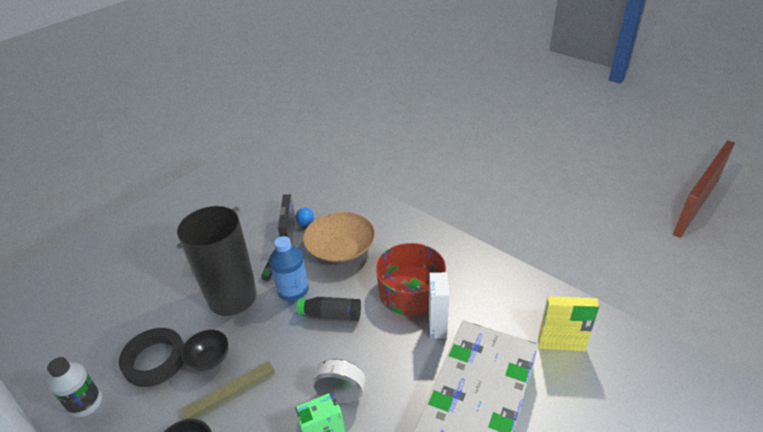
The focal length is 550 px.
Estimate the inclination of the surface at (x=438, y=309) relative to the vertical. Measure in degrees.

About 0 degrees.

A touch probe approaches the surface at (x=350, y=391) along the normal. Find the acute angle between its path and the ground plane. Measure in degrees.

About 0 degrees.

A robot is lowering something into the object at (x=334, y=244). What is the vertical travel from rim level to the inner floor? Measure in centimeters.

About 4cm.

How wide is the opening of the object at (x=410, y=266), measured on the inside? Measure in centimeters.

About 13cm.

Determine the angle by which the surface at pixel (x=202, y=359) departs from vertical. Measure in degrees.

About 90 degrees.

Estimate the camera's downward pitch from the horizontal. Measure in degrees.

About 41 degrees.

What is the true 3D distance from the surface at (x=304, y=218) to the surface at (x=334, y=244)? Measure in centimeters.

About 10cm.

